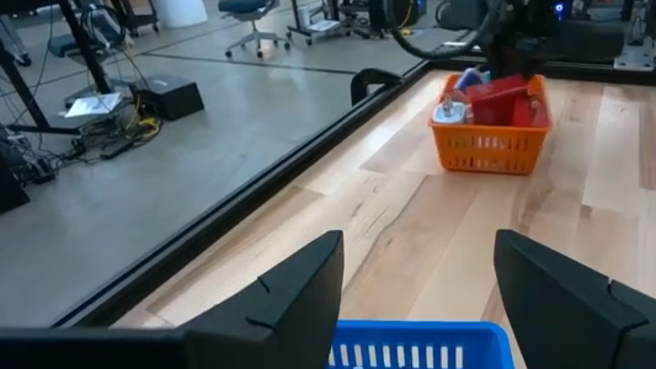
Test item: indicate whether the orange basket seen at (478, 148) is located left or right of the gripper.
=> My answer: right.
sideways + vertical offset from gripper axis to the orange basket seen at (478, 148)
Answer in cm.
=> The sideways and vertical offset from the gripper's axis to the orange basket seen at (478, 148) is 7.8 cm to the right and 5.2 cm down.
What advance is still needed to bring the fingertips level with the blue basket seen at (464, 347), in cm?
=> That'd be 5.3 cm.
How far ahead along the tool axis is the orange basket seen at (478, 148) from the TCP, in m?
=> Around 0.274 m to go.
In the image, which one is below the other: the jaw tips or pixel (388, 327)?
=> In the image, pixel (388, 327) is below the jaw tips.
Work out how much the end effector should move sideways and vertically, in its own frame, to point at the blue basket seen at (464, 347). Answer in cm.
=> In the tool frame, pointing the fingers straight at the blue basket seen at (464, 347) calls for a shift of 2.7 cm to the right and 8.7 cm down.
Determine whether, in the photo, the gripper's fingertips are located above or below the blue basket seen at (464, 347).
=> The gripper's fingertips appear above the blue basket seen at (464, 347) in the photo.
